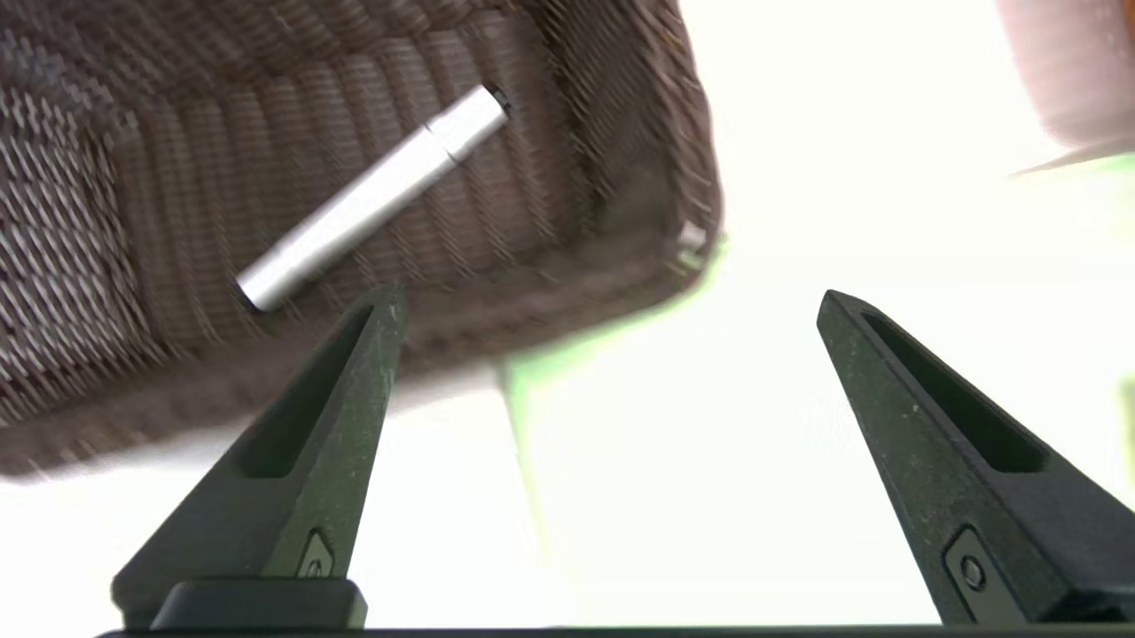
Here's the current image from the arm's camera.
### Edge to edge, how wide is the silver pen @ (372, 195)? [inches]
1.0 inches

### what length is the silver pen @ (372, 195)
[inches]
6.3 inches

